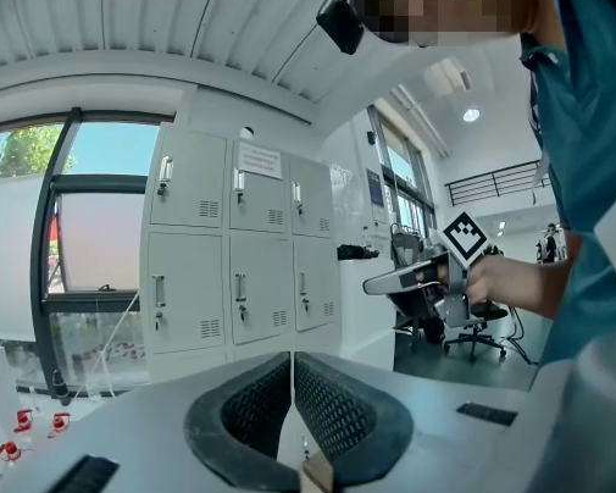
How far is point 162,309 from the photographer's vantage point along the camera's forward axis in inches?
19.63

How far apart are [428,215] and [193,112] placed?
16.880ft

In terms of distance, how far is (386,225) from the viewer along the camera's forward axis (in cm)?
231.0

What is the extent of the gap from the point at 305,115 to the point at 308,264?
5.375ft

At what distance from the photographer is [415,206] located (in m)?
3.925

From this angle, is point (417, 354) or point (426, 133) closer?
point (417, 354)

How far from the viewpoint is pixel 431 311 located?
26.2 cm

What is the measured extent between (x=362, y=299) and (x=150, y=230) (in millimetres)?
1106

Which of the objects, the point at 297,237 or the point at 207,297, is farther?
the point at 297,237

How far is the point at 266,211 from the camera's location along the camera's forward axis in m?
0.813

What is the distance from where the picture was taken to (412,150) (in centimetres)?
470.1

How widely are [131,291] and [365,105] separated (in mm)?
2564

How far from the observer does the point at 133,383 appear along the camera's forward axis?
800mm

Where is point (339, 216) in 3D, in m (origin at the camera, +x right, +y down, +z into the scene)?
(0.203, -0.192, 1.177)

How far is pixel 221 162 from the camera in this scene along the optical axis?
2.344 ft

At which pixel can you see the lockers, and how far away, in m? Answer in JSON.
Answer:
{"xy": [237, 260], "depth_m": 0.696}

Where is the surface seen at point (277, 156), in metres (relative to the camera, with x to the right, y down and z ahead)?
(-0.150, -0.465, 0.899)

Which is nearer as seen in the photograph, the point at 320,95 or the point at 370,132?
the point at 320,95
